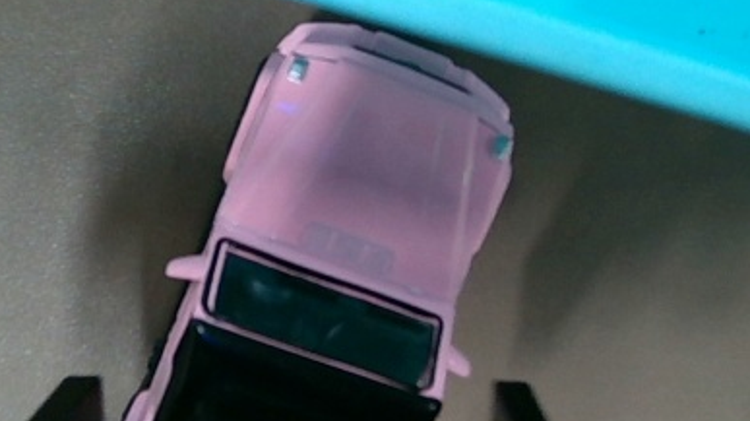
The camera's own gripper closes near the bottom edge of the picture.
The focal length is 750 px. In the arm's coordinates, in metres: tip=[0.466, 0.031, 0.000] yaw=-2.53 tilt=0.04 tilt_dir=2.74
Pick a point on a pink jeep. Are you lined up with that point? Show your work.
Pink jeep: at (340, 247)
Where the gripper would land: (303, 404)
Offset right in the picture ≈ 0.007 m
Offset up in the picture ≈ 0.047 m
Picture right, in the arm's axes = (cos(yaw), sin(yaw)) = (cos(-2.53), sin(-2.53)) = (-0.819, -0.574)
Picture up, in the arm's axes = (-sin(yaw), cos(yaw)) = (0.574, -0.819)
Move = offset right * picture right + offset up * picture up = 0.007 * (-0.819, -0.574) + 0.047 * (0.574, -0.819) = (0.021, -0.043) m
New position = tip + move = (0.466, 0.031) + (0.021, -0.043) = (0.487, -0.012) m
Length of the move = sqrt(0.021^2 + (-0.043)^2) = 0.048 m
Lined up (within 0.02 m)? 0.048 >= 0.02, so no
